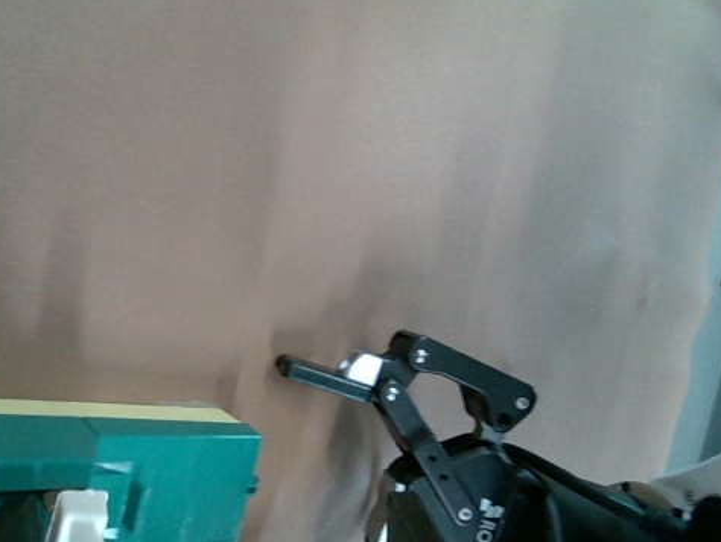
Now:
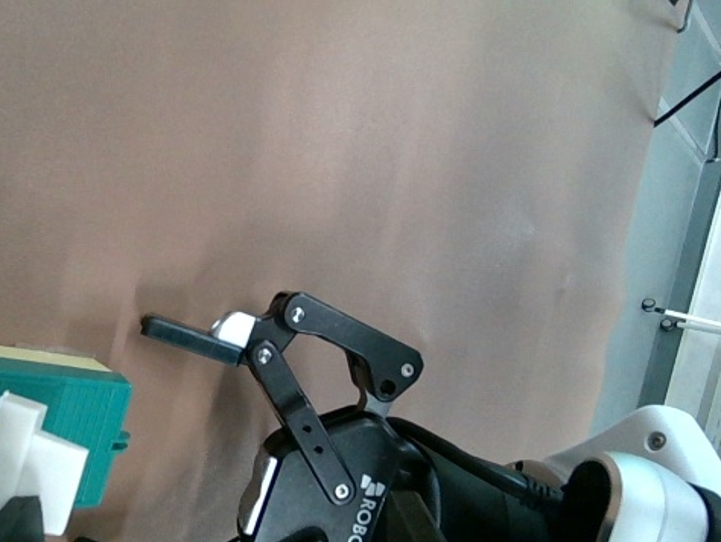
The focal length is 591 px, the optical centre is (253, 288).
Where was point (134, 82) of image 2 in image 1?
[268, 152]
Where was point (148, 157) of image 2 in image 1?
[279, 216]
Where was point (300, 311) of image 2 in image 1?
[423, 353]
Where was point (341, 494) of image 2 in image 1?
[464, 516]
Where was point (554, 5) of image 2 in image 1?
[636, 19]
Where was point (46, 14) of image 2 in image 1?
[199, 104]
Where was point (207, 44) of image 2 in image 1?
[326, 109]
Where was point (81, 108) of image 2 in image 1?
[226, 181]
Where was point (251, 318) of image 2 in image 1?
[378, 360]
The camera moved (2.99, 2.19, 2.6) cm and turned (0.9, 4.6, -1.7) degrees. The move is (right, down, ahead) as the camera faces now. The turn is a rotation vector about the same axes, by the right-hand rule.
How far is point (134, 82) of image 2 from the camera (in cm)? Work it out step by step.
In image 1: (268, 152)
Lens distortion: small
Corrected for the turn = (268, 152) rotated by (-0.9, -4.6, 1.7) degrees = (224, 161)
Disparity in x = 224 - 134 = 90 px
Pixels from centre = 224 - 253 = -29 px
Depth = (focal length * move right - pixels from centre * move ahead) / disparity = (591 * 2.99 - (-29) * 2.6) / 90 = (1767.09 - (-75.4)) / 90 = 1842.49 / 90 = 20.5 cm
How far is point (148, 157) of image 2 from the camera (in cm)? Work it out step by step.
In image 1: (279, 216)
Lens distortion: small
Corrected for the turn = (279, 216) rotated by (-0.9, -4.6, 1.7) degrees = (234, 226)
Disparity in x = 234 - 148 = 86 px
Pixels from centre = 234 - 253 = -19 px
Depth = (focal length * move right - pixels from centre * move ahead) / disparity = (591 * 2.99 - (-19) * 2.6) / 86 = (1767.09 - (-49.4)) / 86 = 1816.49 / 86 = 21.1 cm
